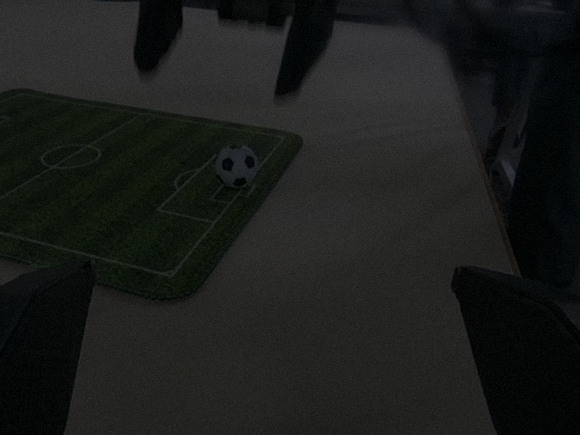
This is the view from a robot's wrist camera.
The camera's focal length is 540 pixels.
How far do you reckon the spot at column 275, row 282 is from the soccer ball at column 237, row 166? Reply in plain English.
I get 0.09 m.
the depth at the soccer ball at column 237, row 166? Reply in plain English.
That's 0.28 m.
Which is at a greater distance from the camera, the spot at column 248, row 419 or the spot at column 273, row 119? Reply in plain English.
the spot at column 273, row 119
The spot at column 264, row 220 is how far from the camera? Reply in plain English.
I'd say 0.26 m.
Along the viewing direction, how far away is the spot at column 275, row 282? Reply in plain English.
I'd estimate 0.22 m.
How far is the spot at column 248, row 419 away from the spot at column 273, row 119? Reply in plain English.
That's roughly 0.27 m.
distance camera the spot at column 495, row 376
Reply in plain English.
Close to 0.09 m.
